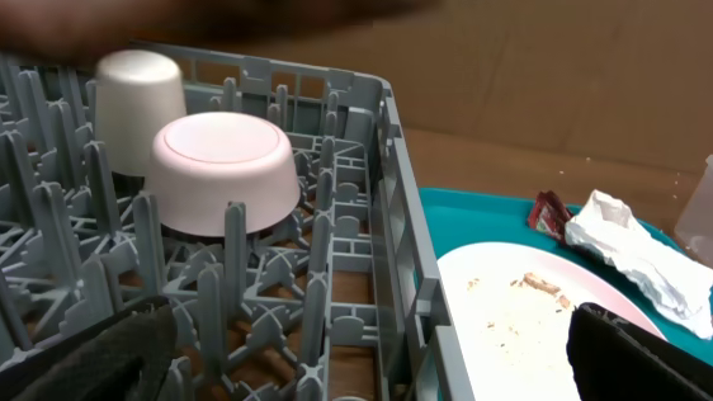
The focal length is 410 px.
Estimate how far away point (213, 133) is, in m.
0.308
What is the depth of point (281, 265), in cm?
29.3
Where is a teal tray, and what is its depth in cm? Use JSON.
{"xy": [470, 217], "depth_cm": 44.1}
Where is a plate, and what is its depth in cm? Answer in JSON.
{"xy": [490, 262], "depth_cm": 34.1}
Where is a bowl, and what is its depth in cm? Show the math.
Position in the image: (222, 157)
Endpoints: (144, 185), (294, 162)
Apparent span = sqrt((294 - 144)^2 + (185 - 162)^2) = 152 px
Real span: about 10.6 cm
Distance = focal length * real span / apparent span = 410 * 10.6 / 152 = 28.6 cm
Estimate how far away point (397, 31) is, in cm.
55.1
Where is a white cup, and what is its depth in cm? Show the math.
Position in the image: (140, 88)
Endpoints: (140, 51), (140, 175)
Apparent span = 175 - 51 = 124 px
Real span: about 10.3 cm
Distance = focal length * real span / apparent span = 410 * 10.3 / 124 = 34.1 cm
